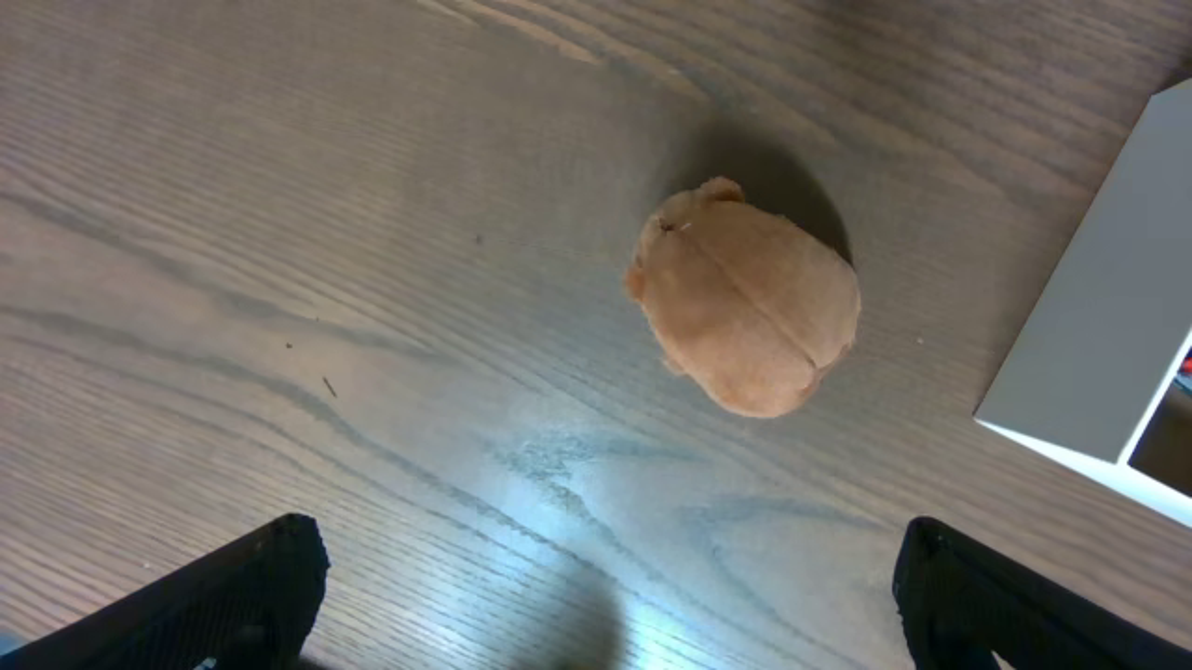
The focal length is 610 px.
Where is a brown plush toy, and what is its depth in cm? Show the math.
Pixel: (742, 289)
Opposite edges: (643, 233), (830, 365)
Size in the image = √((830 - 643)² + (365 - 233)²) = 229 px
Physical size ≈ 10.1 cm
Depth = focal length · physical size / size in the image = 610 · 10.1 / 229 = 26.9 cm
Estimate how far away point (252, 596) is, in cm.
7.9
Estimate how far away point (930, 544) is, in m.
0.085
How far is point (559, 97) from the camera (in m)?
0.334
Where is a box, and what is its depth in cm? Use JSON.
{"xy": [1083, 388], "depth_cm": 24.6}
